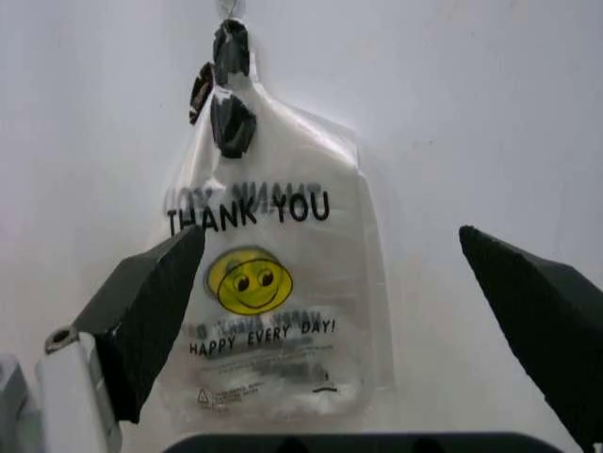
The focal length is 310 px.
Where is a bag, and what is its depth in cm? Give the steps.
Location: (275, 343)
Endpoints: (159, 228), (373, 214)
Apparent size = sqrt((373 - 159)^2 + (228 - 214)^2) = 214 px
Actual size ≈ 29.6 cm
Depth = focal length * actual size / apparent size = 310 * 29.6 / 214 = 42.9 cm
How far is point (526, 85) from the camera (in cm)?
33.5
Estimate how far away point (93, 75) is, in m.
0.459
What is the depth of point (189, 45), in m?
0.416
